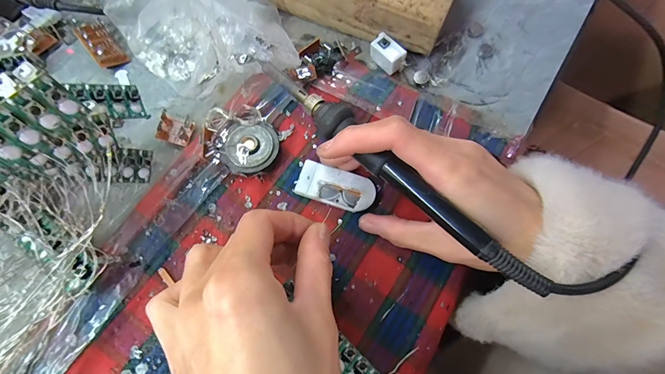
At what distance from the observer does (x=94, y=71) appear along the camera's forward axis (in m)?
0.258

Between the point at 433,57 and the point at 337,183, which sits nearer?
the point at 337,183

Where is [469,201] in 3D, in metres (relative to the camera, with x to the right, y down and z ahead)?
(0.069, 0.007, 0.170)

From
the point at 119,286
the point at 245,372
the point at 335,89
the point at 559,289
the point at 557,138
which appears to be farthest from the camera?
the point at 557,138

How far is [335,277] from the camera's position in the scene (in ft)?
0.684

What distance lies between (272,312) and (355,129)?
99 mm

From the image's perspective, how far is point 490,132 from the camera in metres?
0.246

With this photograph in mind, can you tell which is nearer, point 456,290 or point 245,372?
point 245,372

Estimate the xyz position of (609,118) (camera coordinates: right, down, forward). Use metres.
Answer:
(0.476, -0.119, 0.581)

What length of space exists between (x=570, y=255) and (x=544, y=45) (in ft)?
0.642

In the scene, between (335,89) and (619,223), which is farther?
(335,89)

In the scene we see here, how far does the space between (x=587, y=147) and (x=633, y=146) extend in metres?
0.068

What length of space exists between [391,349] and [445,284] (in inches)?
1.98

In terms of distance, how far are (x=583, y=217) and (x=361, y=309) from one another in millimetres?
125

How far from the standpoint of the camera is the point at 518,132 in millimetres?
247

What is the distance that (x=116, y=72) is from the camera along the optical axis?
25.7 centimetres

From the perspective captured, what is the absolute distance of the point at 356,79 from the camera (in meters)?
0.254

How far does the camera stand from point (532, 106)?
25.6cm

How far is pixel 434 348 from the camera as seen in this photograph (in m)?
0.201

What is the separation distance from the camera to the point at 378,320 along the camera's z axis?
0.659 ft

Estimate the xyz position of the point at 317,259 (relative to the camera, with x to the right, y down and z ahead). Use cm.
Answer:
(-0.7, 3.3, 15.6)

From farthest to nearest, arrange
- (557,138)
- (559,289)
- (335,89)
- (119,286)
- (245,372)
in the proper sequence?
(557,138) > (335,89) > (119,286) > (559,289) > (245,372)

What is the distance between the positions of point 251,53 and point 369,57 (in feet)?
0.302
